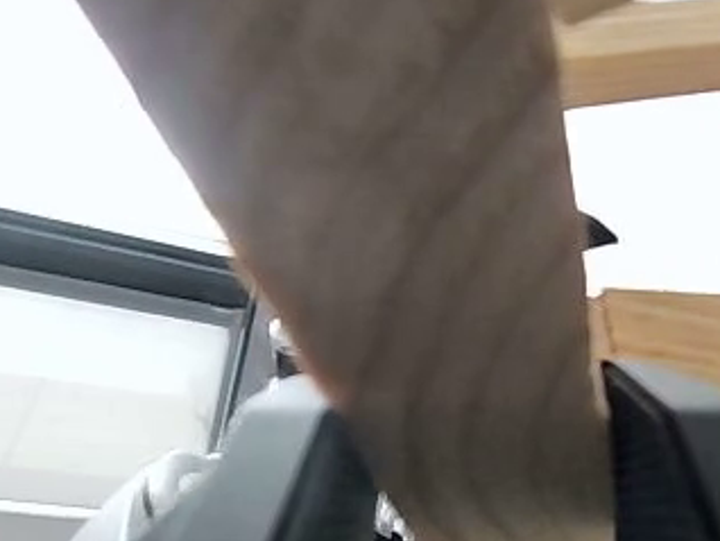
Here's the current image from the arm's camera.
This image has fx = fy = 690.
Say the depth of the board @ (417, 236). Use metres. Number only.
0.066
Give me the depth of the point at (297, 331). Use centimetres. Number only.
7.2
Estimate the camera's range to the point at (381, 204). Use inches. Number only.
2.6
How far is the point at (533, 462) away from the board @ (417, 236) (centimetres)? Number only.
3.3
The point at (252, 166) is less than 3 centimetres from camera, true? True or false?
False.
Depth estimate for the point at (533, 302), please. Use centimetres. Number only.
6.8
